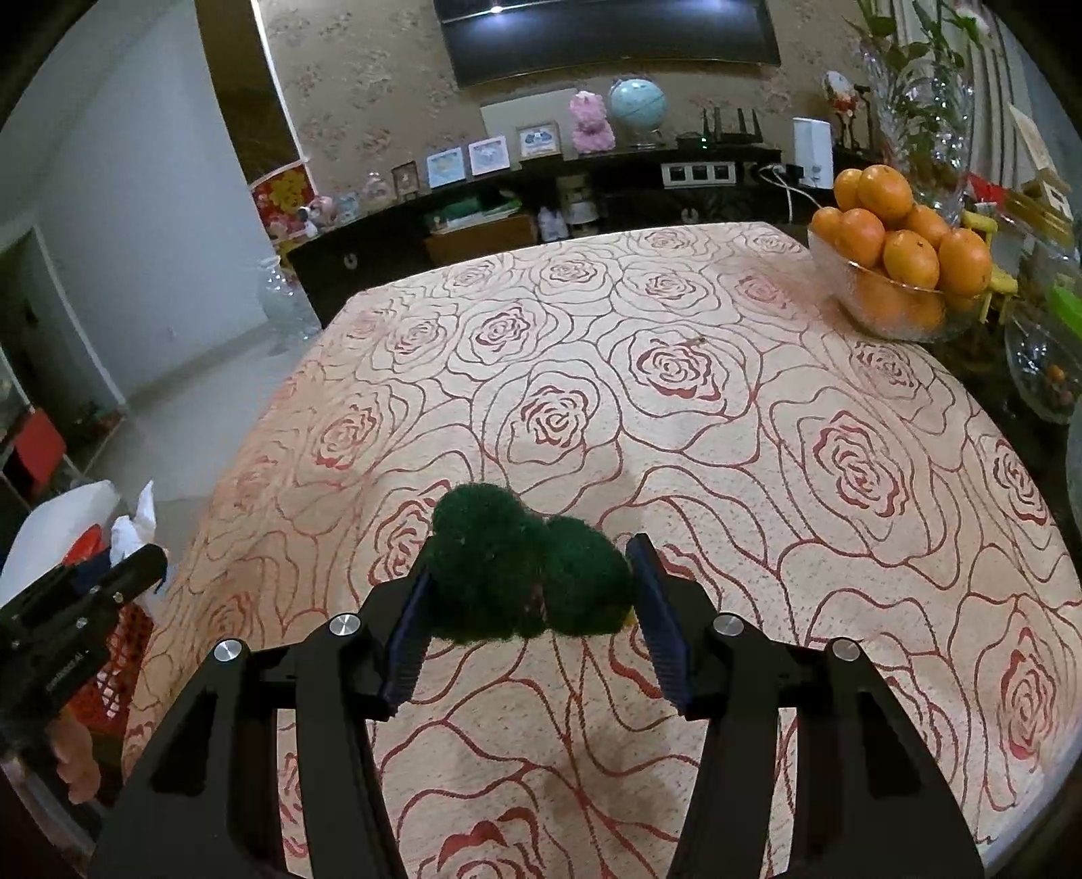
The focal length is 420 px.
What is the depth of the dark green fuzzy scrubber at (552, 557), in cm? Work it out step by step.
True size ≈ 5.3 cm
Opposite edges: (430, 565), (623, 554)
Apparent size = sqrt((623 - 430)^2 + (565 - 554)^2) = 193 px
Distance from the camera = focal length * true size / apparent size = 420 * 5.3 / 193 = 11.5 cm
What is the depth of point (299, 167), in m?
1.293
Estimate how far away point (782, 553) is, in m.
0.167
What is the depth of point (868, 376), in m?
0.230
